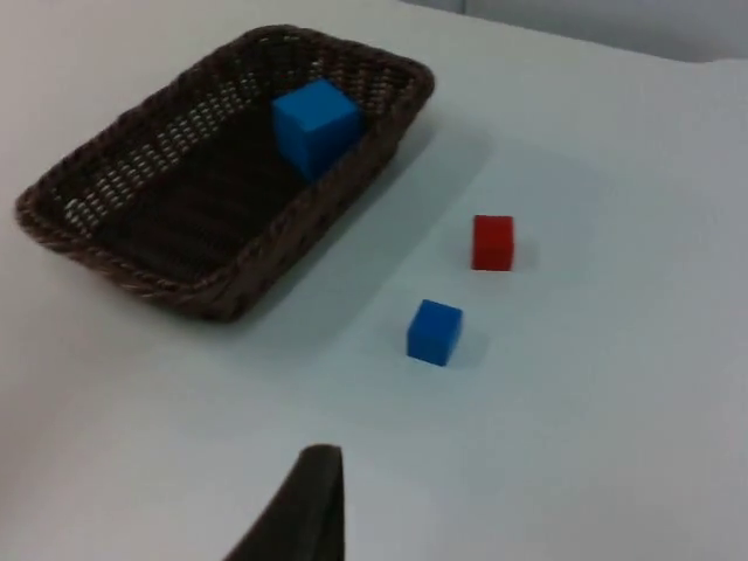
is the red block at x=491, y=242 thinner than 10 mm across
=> no
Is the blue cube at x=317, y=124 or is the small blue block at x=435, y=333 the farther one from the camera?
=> blue cube
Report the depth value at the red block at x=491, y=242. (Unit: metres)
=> 0.500
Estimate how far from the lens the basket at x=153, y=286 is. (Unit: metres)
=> 0.438
